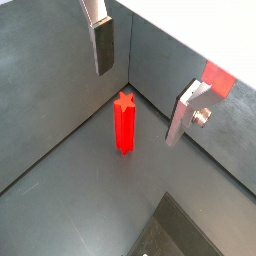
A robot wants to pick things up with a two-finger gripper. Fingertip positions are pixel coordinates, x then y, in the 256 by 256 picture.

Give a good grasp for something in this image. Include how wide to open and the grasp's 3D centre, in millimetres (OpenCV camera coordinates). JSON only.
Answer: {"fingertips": [[108, 117], [140, 117]], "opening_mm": 55, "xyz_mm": [-1, -16, 275]}

